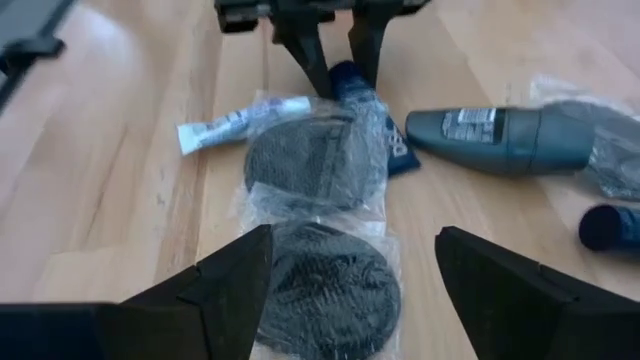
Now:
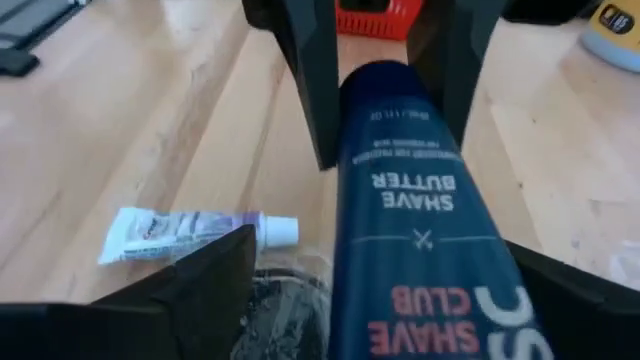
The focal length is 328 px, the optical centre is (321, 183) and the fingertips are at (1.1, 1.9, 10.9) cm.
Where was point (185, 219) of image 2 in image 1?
[230, 116]
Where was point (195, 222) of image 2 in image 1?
[239, 113]
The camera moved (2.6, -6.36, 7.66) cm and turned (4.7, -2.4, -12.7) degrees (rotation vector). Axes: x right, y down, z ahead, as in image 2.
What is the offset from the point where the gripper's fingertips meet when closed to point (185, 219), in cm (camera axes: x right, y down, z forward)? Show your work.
Match in image 1: (230, 116)
Lens distortion: small
Corrected for the turn = (230, 116) rotated by (-4.7, 2.4, 12.7) degrees = (259, 128)
Disparity in y = 128 − 219 = -91 px
Pixels from centre = 128 − 183 = -55 px
Depth = (focal length × move down − pixels from centre × move ahead) ÷ disparity = (328 × (-6.36) − (-55) × 7.66) ÷ (-91) = (-2086.08 − (-421.3)) ÷ (-91) = -1664.78 ÷ (-91) = 18.3 cm
Right of the camera = (x − centre x) × depth ÷ focal length = (185 − 321) × 18.3 ÷ 328 = -7.6 cm
Down from the camera = (y − centre y) × depth ÷ focal length = (219 − 183) × 18.3 ÷ 328 = 2.0 cm
From the fingertips = (right, down, depth) − fingertips = (-7.6, 2.0, 18.3) − (1.1, 1.9, 10.9) = (-8.7, 0.1, 7.4) cm
Between the fingers? no
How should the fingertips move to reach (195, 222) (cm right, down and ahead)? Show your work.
Match in image 1: (239, 113)
Lens distortion: small
Corrected for the turn = (239, 113) rotated by (-4.7, 2.4, 12.7) degrees = (269, 127)
Disparity in y = 127 − 222 = -95 px
Pixels from centre = 127 − 183 = -56 px
Depth = (focal length × move down − pixels from centre × move ahead) ÷ disparity = (328 × (-6.36) − (-56) × 7.66) ÷ (-95) = (-2086.08 − (-428.96)) ÷ (-95) = -1657.12 ÷ (-95) = 17.4 cm
Right of the camera = (x − centre x) × depth ÷ focal length = (195 − 321) × 17.4 ÷ 328 = -6.7 cm
Down from the camera = (y − centre y) × depth ÷ focal length = (222 − 183) × 17.4 ÷ 328 = 2.1 cm
From the fingertips = (right, down, depth) − fingertips = (-6.7, 2.1, 17.4) − (1.1, 1.9, 10.9) = (-7.8, 0.2, 6.5) cm
Between the fingers? no
